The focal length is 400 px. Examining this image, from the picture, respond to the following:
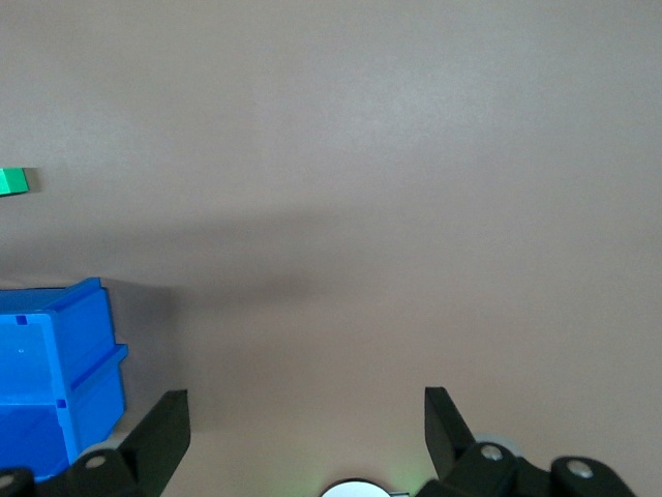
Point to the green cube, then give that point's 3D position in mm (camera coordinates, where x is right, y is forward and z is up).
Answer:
[12,181], at (-457, 566, 98)

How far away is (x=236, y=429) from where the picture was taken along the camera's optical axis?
0.680 meters

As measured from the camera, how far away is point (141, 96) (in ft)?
1.842

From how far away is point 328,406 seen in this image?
2.176 feet

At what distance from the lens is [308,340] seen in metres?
0.637

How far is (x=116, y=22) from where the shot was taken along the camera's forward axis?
0.540m

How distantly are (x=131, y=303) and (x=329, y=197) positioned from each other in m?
0.358

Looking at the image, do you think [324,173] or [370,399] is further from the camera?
[370,399]

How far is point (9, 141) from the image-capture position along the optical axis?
0.583 meters

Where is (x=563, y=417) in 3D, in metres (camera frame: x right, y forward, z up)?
(0.378, 0.652, -0.276)

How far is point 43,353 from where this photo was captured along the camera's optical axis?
648 millimetres

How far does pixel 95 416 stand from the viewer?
58.2 cm

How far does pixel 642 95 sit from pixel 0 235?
95.8 cm

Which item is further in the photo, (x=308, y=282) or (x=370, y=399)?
(x=370, y=399)

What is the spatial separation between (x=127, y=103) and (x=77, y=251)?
0.794ft

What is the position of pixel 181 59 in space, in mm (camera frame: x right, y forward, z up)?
(-210, 548, 263)

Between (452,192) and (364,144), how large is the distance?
14.4 cm

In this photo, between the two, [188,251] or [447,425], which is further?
[188,251]
